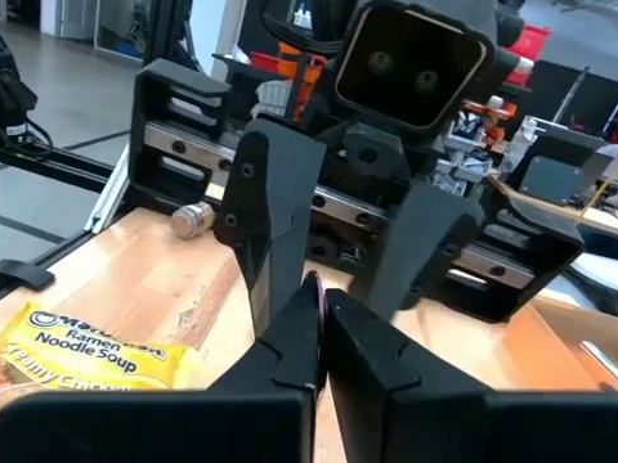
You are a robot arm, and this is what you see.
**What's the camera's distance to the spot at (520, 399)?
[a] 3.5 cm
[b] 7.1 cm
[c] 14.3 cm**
a

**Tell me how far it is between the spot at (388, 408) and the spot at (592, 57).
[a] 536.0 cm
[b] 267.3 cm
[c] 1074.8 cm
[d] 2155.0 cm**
a

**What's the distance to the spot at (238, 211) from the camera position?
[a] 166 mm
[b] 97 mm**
a

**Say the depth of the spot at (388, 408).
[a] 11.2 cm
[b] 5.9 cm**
b

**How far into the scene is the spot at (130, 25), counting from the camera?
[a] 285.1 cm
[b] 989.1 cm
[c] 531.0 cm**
c

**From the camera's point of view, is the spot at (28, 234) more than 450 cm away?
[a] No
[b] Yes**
a

